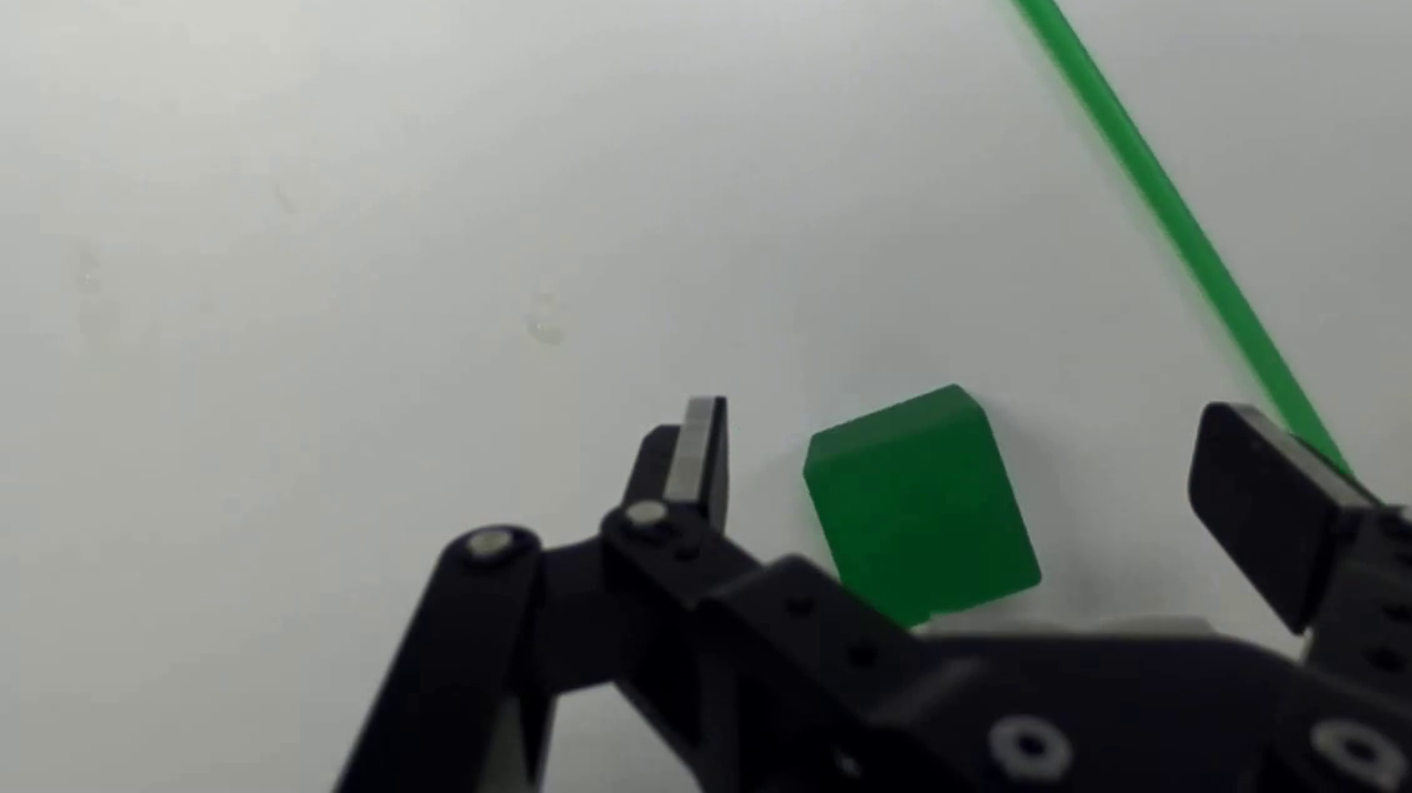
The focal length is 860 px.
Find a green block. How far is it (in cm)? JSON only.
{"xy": [907, 482], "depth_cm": 22.0}
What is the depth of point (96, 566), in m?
0.29
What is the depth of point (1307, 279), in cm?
25.8
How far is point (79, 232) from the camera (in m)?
0.28
